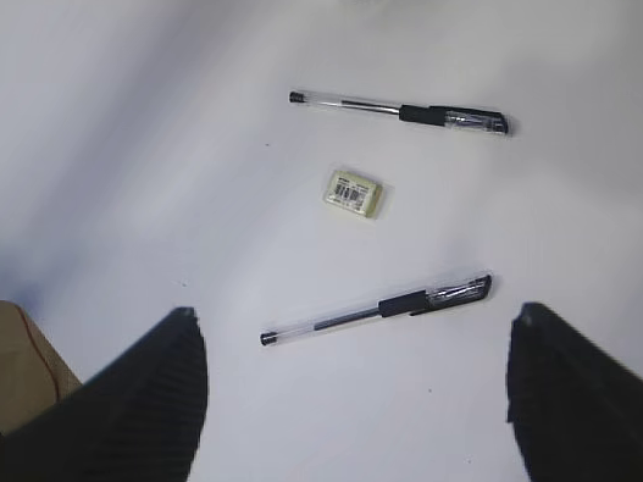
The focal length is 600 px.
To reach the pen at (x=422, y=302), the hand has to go right.
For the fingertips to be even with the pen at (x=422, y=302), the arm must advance 19.1 centimeters.
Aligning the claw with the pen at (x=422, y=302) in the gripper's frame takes 4.4 centimeters to the right and 12.7 centimeters down.
